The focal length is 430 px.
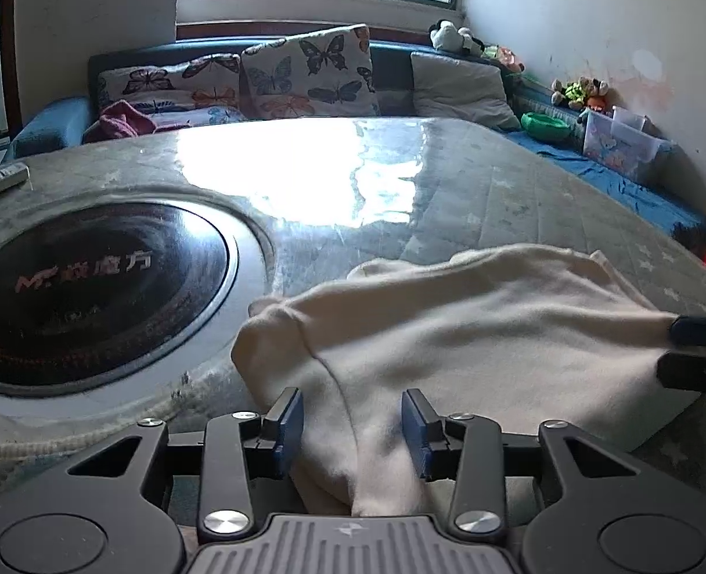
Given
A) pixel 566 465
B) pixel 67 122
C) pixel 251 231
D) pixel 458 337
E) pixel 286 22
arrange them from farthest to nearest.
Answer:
1. pixel 286 22
2. pixel 67 122
3. pixel 251 231
4. pixel 458 337
5. pixel 566 465

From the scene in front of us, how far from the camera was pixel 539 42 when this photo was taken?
6.965 feet

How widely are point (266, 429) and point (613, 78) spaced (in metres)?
2.450

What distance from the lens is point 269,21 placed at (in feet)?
6.365

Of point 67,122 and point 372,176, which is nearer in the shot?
point 372,176

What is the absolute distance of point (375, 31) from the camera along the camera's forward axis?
2.236m

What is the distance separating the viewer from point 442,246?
331mm

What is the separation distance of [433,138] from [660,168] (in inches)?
64.82

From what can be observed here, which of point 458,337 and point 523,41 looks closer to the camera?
point 458,337

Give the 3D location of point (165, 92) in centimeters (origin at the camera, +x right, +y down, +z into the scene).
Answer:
(-74.4, -77.5, 146.3)

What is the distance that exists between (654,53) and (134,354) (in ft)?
7.772

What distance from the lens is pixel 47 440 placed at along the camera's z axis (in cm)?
15.2

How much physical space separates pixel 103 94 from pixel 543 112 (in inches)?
85.61

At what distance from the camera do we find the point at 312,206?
1.210ft

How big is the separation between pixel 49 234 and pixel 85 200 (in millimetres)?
65

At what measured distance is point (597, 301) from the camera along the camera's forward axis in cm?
25.7

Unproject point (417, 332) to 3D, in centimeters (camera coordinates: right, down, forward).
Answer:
(3.1, 2.2, 20.3)

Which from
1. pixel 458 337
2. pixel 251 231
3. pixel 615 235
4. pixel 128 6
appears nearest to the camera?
pixel 458 337

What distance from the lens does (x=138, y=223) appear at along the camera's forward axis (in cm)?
32.4

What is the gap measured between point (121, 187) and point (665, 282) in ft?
1.776

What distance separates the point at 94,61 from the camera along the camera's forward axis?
137.1 centimetres

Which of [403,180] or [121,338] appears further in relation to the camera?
[403,180]

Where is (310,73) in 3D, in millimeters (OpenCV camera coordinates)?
(-184, -937, 1717)
